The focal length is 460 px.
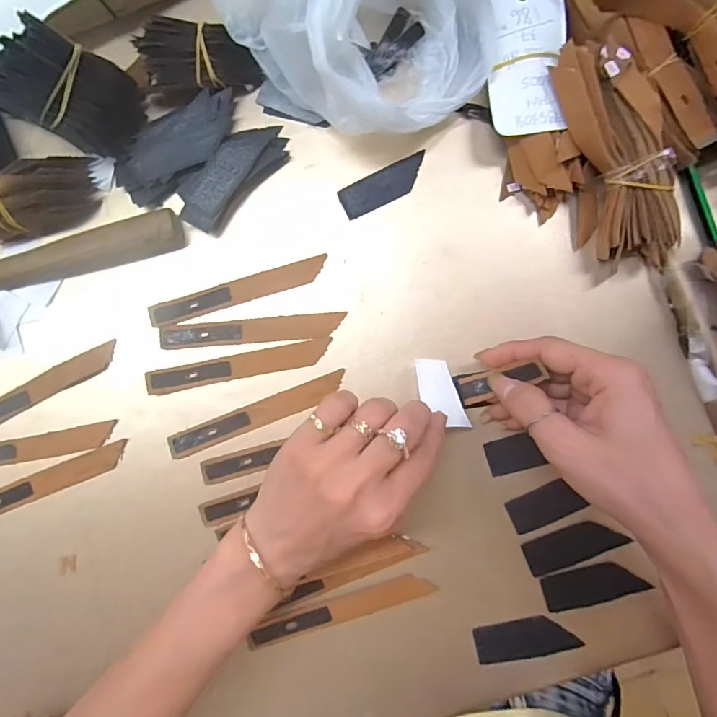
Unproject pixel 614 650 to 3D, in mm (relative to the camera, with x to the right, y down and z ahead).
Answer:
(162, 184, 309)

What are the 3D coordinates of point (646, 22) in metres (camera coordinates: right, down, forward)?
(0.172, -0.202, 0.275)

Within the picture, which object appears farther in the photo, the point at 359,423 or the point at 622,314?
the point at 622,314

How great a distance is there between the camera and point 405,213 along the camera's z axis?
0.314 m

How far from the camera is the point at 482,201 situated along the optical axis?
1.034 feet

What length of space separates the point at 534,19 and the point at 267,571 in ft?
1.211

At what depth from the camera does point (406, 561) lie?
1.032ft

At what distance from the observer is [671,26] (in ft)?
0.881

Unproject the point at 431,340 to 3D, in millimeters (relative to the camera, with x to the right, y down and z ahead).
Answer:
(50, -13, 318)

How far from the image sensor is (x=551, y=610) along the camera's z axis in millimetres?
309

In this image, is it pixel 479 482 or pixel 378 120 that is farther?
pixel 479 482

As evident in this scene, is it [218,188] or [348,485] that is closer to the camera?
[348,485]

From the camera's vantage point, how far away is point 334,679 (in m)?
0.318

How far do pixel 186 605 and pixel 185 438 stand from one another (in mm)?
101

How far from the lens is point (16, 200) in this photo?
0.940 feet

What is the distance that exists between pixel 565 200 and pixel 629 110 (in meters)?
0.060

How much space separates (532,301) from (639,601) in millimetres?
200

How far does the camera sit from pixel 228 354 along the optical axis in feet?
1.033

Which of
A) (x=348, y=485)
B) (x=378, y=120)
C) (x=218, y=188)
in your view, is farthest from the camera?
(x=218, y=188)

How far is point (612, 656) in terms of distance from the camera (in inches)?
12.16

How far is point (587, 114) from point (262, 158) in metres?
0.204

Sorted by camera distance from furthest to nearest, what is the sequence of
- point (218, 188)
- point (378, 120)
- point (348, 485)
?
point (218, 188) > point (378, 120) > point (348, 485)

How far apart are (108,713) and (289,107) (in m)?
0.375
